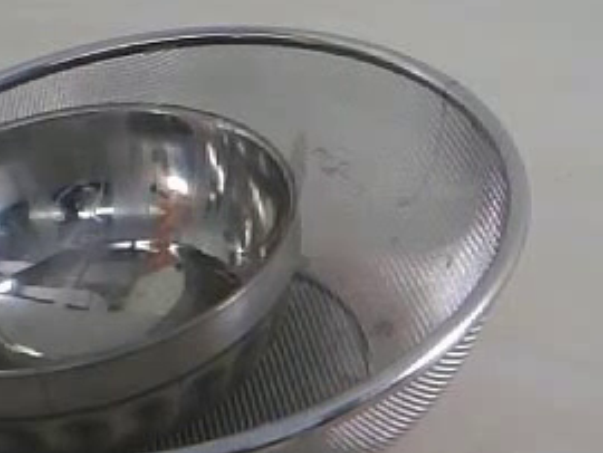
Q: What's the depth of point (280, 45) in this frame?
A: 38.4 centimeters.
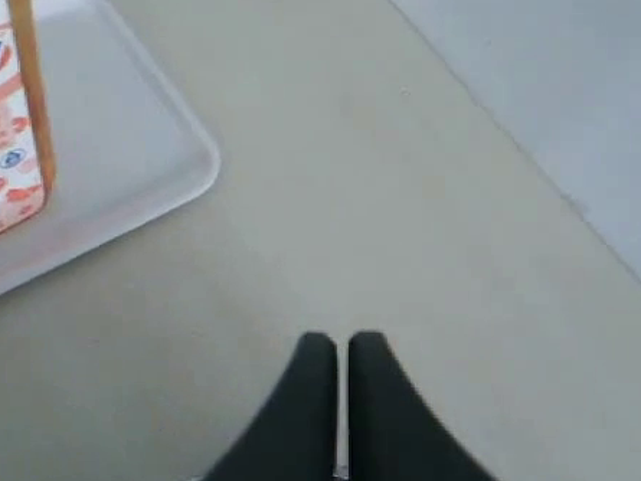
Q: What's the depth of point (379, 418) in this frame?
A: 8.8 centimeters.
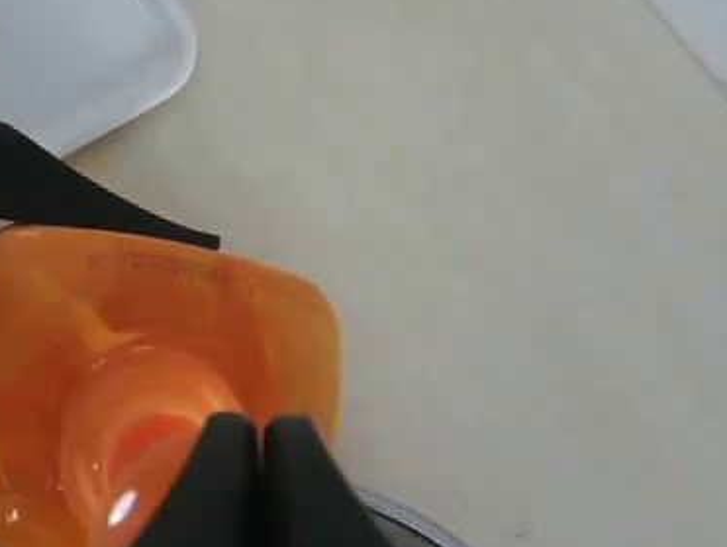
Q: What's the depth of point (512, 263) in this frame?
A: 39.4 centimeters.
